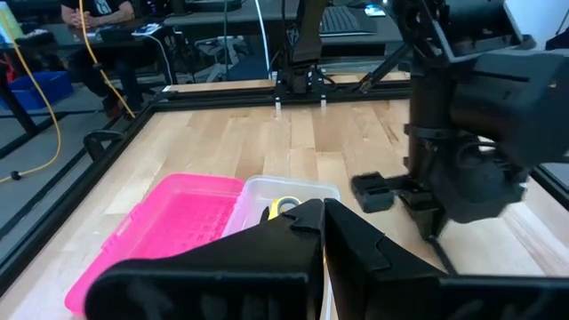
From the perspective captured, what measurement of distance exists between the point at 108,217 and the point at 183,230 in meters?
0.13

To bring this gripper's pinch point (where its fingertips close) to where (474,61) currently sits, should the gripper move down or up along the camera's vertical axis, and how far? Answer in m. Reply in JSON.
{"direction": "up", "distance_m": 0.097}

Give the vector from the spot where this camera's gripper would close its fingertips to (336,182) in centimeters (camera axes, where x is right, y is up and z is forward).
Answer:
(6.9, -1.3, 35.0)

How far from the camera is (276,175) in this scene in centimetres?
48.5

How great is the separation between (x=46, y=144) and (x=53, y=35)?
3.205 ft

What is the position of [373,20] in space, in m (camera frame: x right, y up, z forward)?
(0.312, 0.510, 1.027)

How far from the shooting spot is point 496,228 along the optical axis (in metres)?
0.37

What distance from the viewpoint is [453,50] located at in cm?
23.2

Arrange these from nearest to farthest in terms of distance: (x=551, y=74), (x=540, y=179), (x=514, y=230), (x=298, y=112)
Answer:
1. (x=551, y=74)
2. (x=514, y=230)
3. (x=540, y=179)
4. (x=298, y=112)

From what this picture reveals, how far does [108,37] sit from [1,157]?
147.7cm

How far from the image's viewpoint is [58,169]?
6.780ft

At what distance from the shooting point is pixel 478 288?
0.04 m

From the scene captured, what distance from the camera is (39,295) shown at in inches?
13.06

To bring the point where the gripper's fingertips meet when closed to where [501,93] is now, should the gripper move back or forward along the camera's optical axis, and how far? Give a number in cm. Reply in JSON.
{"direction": "forward", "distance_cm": 8.3}

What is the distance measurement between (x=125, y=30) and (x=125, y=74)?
0.993ft

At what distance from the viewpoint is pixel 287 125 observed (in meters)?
0.62

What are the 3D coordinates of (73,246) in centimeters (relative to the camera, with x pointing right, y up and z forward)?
(-29.0, -11.4, 38.6)

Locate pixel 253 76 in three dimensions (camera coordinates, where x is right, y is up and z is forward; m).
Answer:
(-0.204, 0.534, 1.767)

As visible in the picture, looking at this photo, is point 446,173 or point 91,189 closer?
point 446,173

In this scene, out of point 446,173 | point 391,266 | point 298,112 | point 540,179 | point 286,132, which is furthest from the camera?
point 298,112

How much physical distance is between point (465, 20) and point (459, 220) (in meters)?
0.17

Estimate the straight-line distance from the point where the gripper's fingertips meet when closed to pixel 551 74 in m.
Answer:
0.18

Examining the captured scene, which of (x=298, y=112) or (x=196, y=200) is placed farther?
(x=298, y=112)

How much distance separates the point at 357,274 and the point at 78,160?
260.2 centimetres

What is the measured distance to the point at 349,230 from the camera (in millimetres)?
78

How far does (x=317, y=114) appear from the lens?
65.5 cm
